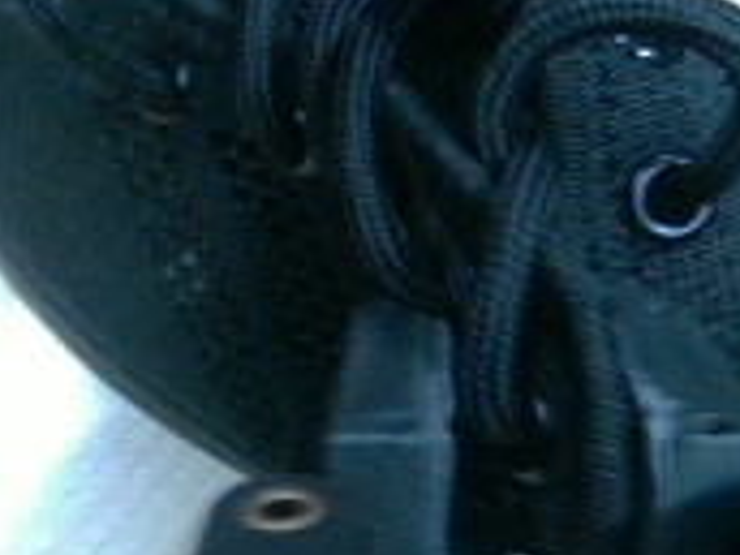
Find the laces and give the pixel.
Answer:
(484,144)

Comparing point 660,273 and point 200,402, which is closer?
point 660,273

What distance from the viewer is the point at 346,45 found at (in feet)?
0.387

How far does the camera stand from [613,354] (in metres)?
0.088

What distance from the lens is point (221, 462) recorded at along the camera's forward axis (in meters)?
0.164

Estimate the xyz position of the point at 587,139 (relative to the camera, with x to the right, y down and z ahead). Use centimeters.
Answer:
(2.5, -1.6, 10.7)

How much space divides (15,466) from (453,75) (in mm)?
114

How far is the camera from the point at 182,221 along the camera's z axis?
144 mm

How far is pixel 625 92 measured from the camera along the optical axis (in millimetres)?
112

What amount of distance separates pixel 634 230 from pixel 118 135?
0.082m

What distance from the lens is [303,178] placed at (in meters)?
0.128

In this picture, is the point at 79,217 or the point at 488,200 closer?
the point at 488,200

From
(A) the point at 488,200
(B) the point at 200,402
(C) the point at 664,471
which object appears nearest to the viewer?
(C) the point at 664,471

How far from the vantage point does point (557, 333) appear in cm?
9.4

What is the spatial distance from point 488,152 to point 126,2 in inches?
2.79

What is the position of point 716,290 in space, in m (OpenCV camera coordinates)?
(0.044, 0.002, 0.115)

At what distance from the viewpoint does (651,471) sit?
7.7cm

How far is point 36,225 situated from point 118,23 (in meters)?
0.037
